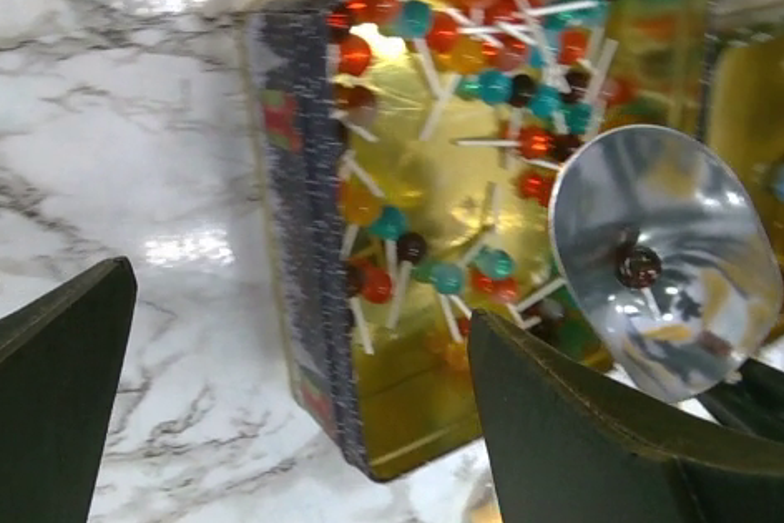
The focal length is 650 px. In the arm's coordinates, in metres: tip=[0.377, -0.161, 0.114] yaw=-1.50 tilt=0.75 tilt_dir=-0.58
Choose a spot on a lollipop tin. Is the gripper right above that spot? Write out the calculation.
Lollipop tin: pixel (427, 100)
Where the gripper would land: (173, 226)
Error right in the image ≈ 0.100 m
Error up in the image ≈ 0.039 m
Image right, in the arm's axes = (cos(yaw), sin(yaw)) = (cos(-1.50), sin(-1.50)) = (0.071, -0.997)
Image up, in the arm's axes = (-sin(yaw), cos(yaw)) = (0.997, 0.071)
Move = error right × image right + error up × image up = 0.100 × (0.071, -0.997) + 0.039 × (0.997, 0.071) = (0.046, -0.097) m
New position = tip + move = (0.377, -0.161) + (0.046, -0.097) = (0.423, -0.258) m
Length of the move = √(0.046² + (-0.097)²) = 0.107 m
Lined up (within 0.02 m)? 0.107 ≥ 0.02, so no
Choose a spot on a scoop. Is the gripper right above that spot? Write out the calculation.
Scoop: pixel (660, 243)
Where the gripper would land: (173, 226)
Error right in the image ≈ 0.144 m
Error up in the image ≈ -0.006 m
Image right, in the arm's axes = (cos(yaw), sin(yaw)) = (cos(-1.50), sin(-1.50)) = (0.071, -0.997)
Image up, in the arm's axes = (-sin(yaw), cos(yaw)) = (0.997, 0.071)
Move = error right × image right + error up × image up = 0.144 × (0.071, -0.997) + (-0.006) × (0.997, 0.071) = (0.004, -0.144) m
New position = tip + move = (0.377, -0.161) + (0.004, -0.144) = (0.381, -0.305) m
Length of the move = √(0.004² + (-0.144)²) = 0.144 m
Lined up (within 0.02 m)? 0.144 ≥ 0.02, so no
